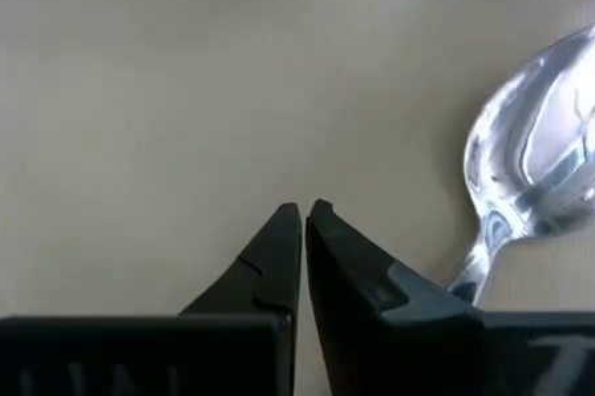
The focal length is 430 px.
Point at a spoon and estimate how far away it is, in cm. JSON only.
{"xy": [571, 121], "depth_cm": 12.1}
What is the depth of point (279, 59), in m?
0.137
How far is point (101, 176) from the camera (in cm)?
13.1
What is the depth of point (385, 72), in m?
0.134
